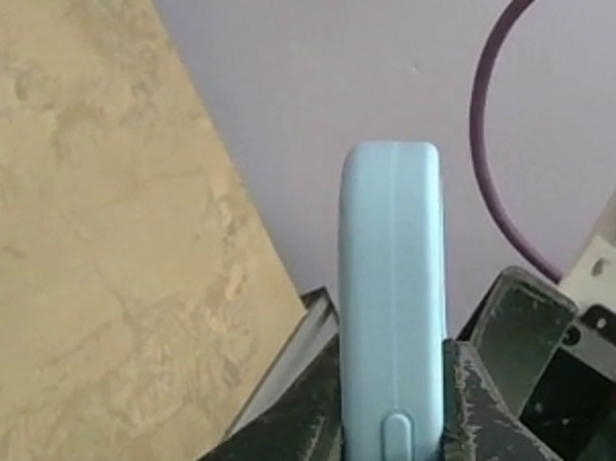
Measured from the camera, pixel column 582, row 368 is 9.3 inches away.
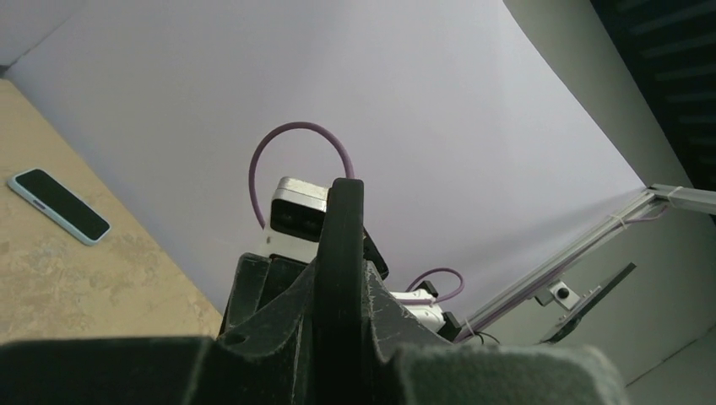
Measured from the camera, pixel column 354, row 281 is 3.6 inches away.
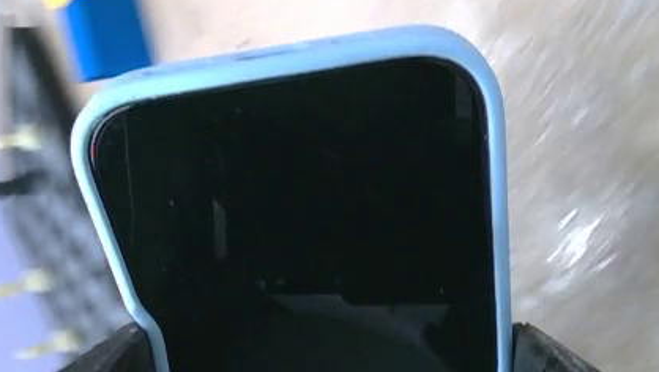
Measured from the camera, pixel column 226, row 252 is 5.1 inches away.
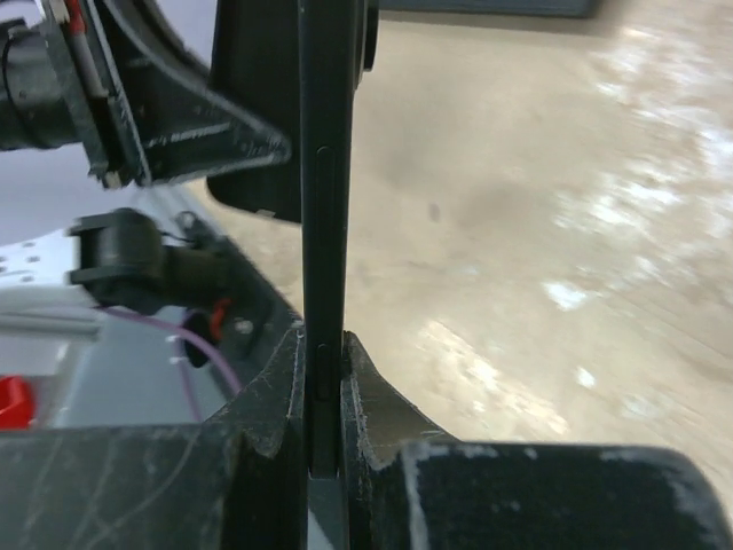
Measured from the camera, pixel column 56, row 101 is 9.3 inches away.
